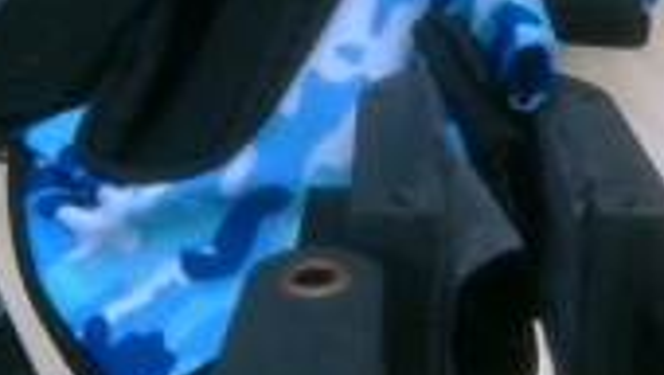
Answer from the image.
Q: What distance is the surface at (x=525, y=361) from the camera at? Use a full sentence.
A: The image puts the surface at (x=525, y=361) at a depth of 87mm.
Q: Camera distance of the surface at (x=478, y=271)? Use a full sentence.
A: The surface at (x=478, y=271) has a depth from the camera of 81mm.
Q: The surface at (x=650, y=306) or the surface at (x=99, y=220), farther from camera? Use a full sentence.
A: Comparing the surface at (x=650, y=306) with the surface at (x=99, y=220), the object at greater depth is the surface at (x=99, y=220).
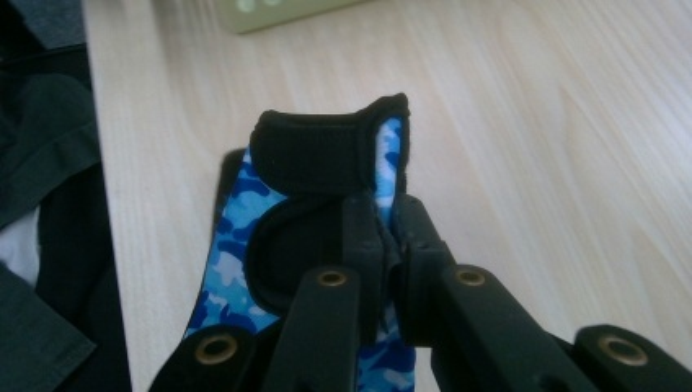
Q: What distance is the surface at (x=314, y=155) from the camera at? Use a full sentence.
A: The image puts the surface at (x=314, y=155) at a depth of 115mm.
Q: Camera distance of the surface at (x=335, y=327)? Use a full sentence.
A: The surface at (x=335, y=327) has a depth from the camera of 57mm.
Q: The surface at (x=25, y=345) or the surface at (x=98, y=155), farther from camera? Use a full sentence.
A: Comparing the surface at (x=25, y=345) with the surface at (x=98, y=155), the object at greater depth is the surface at (x=98, y=155).
